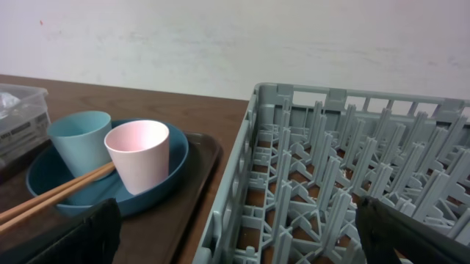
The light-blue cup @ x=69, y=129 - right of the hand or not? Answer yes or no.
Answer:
No
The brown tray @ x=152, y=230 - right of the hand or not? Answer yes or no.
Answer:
No
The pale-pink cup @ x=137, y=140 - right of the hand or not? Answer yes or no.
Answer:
No
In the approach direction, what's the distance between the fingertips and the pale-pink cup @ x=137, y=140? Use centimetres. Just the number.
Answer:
21.7
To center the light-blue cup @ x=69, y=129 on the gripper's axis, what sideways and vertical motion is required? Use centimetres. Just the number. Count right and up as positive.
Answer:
(-22.9, -6.3)
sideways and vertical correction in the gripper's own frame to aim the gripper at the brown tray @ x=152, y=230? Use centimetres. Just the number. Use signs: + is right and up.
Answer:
(-9.6, -15.4)
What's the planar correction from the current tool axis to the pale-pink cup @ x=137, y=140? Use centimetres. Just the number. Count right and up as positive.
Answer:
(-13.1, -7.5)
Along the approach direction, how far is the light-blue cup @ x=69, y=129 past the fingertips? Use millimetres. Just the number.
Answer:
226
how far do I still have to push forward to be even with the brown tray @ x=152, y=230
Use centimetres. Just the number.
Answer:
13.5
